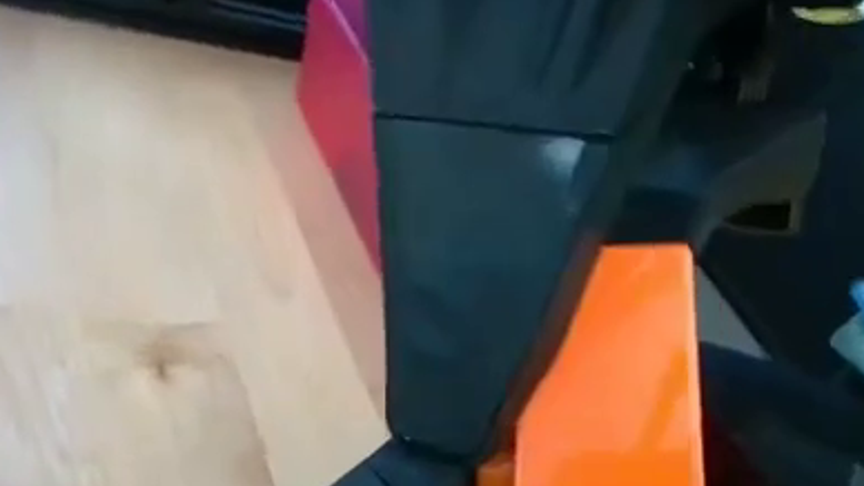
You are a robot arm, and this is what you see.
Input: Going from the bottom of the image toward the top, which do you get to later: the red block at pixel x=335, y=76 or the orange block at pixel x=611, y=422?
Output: the red block
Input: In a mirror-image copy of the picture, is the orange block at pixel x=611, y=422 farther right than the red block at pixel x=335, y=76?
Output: no
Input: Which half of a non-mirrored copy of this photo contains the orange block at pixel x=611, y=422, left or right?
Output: right
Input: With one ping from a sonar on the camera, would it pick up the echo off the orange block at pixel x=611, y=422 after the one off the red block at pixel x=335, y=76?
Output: no
